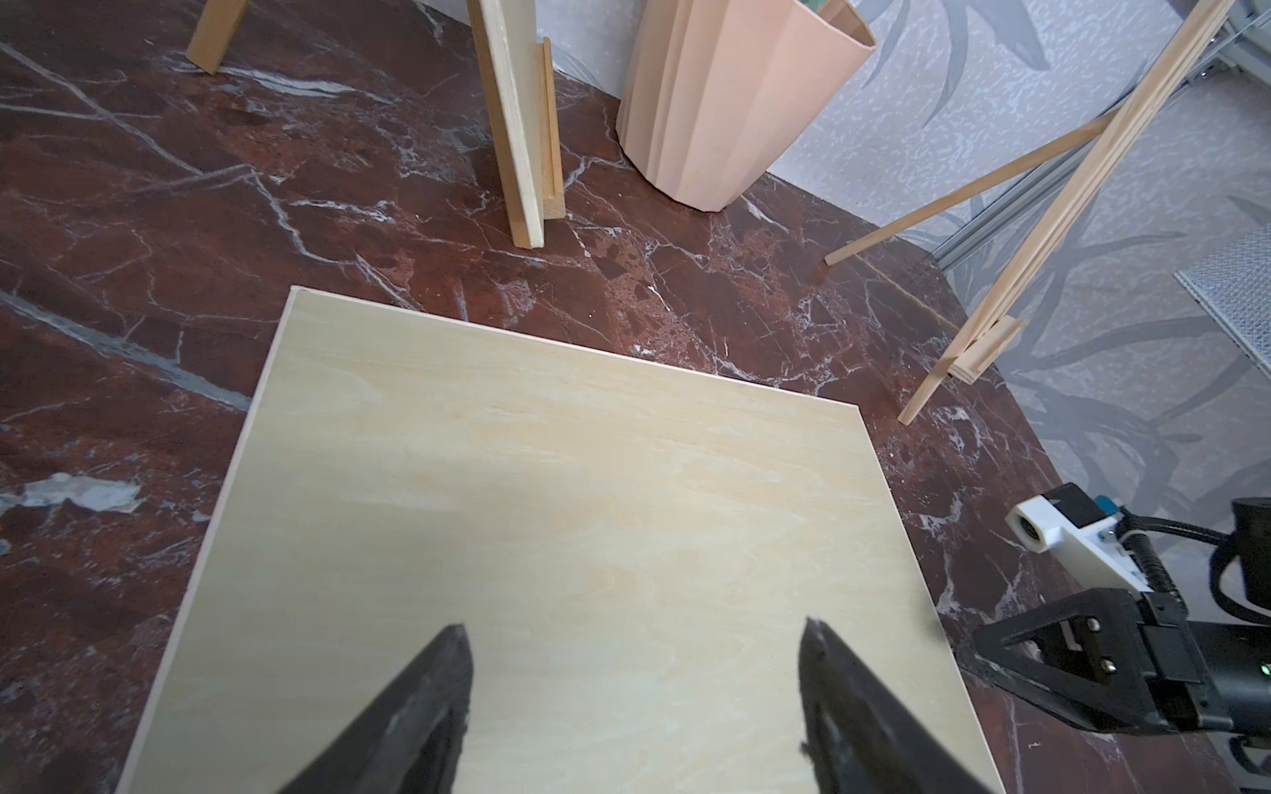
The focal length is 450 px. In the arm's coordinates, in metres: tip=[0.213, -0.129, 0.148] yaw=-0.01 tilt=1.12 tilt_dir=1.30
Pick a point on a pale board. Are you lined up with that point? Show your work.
Pale board: at (629, 514)
Where the gripper would land if lowered straight down: (488, 682)
Gap right in the image ≈ 0.068 m
Gap up in the image ≈ 0.082 m
Image right, in the arm's axes = (cos(yaw), sin(yaw)) = (cos(-0.01), sin(-0.01)) = (1.000, -0.010)
Image up, in the arm's axes = (-sin(yaw), cos(yaw)) = (0.010, 1.000)
Move = gap right · image right + gap up · image up = 0.068 · (1.000, -0.010) + 0.082 · (0.010, 1.000) = (0.069, 0.081) m
New position = tip + move = (0.213, -0.129) + (0.069, 0.081) = (0.282, -0.048) m
Distance to move = √(0.069² + 0.081²) = 0.106 m
Lined up (within 0.02 m)? 0.106 ≥ 0.02, so no
